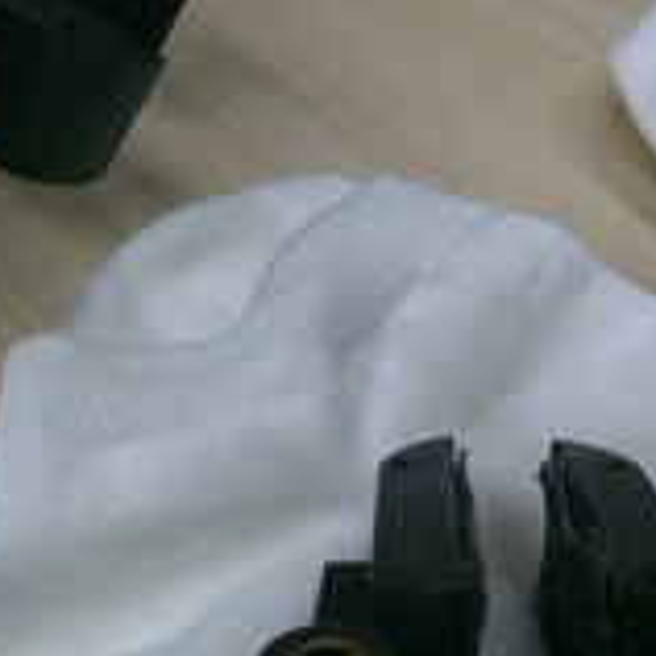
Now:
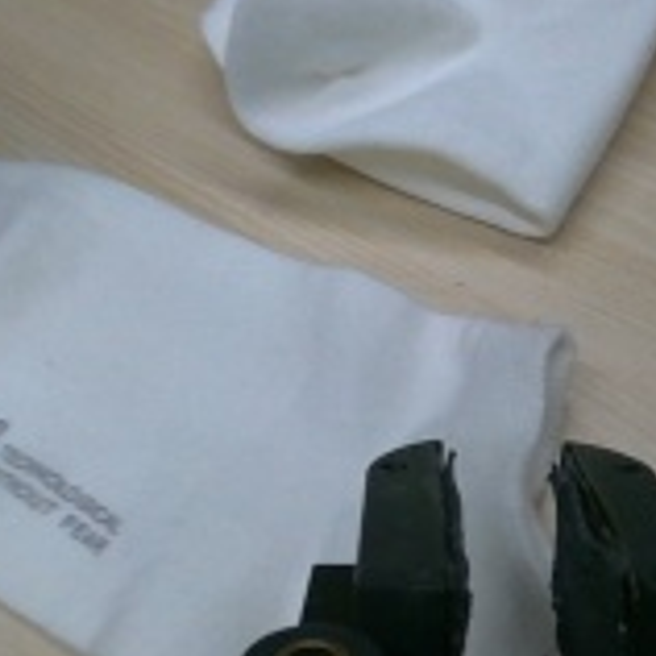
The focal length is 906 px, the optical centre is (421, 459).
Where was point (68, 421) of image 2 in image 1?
hidden
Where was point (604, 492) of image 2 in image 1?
on the gripper
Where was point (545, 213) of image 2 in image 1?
out of view
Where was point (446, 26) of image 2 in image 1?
out of view
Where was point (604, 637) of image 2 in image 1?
on the gripper
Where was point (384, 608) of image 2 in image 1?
on the gripper
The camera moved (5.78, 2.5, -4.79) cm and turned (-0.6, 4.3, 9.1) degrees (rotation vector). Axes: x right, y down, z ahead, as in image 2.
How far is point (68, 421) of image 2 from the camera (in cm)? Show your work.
Match in image 1: hidden, so can't triangulate
Depth by eye ≈ 16.3 cm
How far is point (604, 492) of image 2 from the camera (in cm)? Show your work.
Match in image 1: it moves with the camera, so can't triangulate
Depth by eye ≈ 8.8 cm
